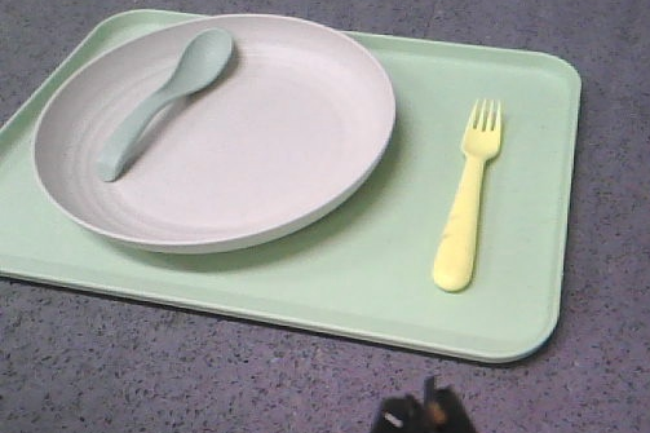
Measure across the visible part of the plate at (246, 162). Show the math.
Actual size ~ 21.9 cm
Edges: (40, 182), (391, 87)
Apparent size = sqrt((391 - 40)**2 + (182 - 87)**2) = 364 px
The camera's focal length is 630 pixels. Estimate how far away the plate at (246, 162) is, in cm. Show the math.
Distance from the camera = focal length * actual size / apparent size = 630 * 21.9 / 364 = 37.9 cm
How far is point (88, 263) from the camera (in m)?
0.37
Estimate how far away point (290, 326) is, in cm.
34.1
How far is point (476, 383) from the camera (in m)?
0.32
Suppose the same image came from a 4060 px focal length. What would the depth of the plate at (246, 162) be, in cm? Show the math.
Distance from the camera = focal length * actual size / apparent size = 4060 * 21.9 / 364 = 244.3 cm
